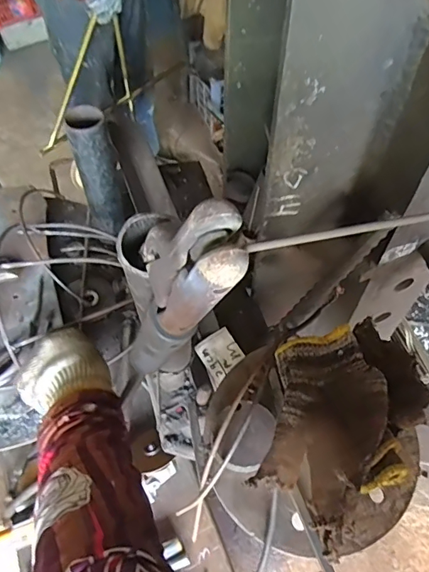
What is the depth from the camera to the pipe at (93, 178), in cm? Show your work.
Edges: (79, 105), (116, 235)
True span parallel to the image plane ~ 18.7 cm
Apparent span = sqrt((116 - 79)**2 + (235 - 105)**2) = 135 px
Focal length ~ 450 px
Depth = focal length * true span / apparent span = 450 * 18.7 / 135 = 62.3 cm
